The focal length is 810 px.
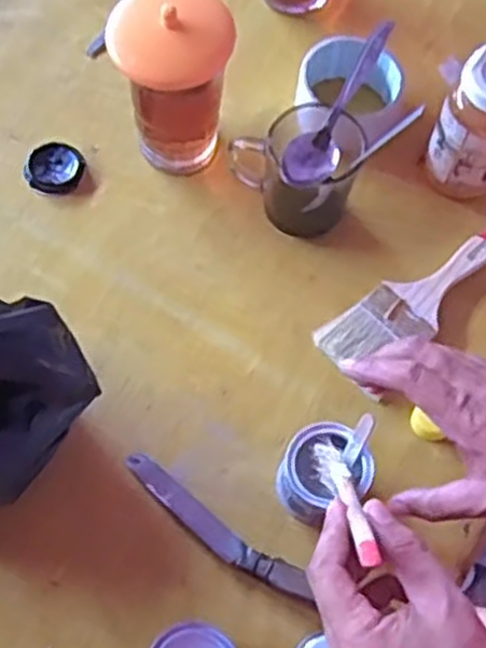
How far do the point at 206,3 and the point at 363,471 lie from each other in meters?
0.340

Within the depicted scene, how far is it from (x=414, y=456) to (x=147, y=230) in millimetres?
273

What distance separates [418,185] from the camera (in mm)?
682

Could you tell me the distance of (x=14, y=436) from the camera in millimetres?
434

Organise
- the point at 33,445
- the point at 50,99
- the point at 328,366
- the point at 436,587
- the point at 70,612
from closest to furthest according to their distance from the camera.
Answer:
the point at 436,587 → the point at 33,445 → the point at 70,612 → the point at 328,366 → the point at 50,99

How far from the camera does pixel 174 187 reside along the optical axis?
67.0 cm

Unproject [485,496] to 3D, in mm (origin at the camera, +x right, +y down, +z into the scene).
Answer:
(141, 101, 475)

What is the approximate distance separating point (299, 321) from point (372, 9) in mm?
318

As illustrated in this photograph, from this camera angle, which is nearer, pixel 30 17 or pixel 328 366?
pixel 328 366

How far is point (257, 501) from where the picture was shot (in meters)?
0.566

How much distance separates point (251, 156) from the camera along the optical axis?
0.631 meters

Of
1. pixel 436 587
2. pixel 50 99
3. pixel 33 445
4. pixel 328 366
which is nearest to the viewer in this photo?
pixel 436 587

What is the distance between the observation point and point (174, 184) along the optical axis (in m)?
0.671

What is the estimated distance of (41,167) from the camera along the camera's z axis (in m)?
0.664

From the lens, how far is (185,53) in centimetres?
55.8

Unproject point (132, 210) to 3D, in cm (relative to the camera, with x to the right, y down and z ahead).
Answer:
(-9.1, -9.2, 66.2)

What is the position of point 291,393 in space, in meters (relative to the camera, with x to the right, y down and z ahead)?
(0.036, 0.052, 0.608)

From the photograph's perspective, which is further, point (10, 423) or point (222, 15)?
point (222, 15)

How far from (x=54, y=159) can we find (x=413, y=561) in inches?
17.16

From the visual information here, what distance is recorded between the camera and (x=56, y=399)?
1.443 ft

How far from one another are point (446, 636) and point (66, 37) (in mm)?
588

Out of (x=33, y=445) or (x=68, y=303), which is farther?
(x=68, y=303)

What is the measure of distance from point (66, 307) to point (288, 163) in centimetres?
20.6
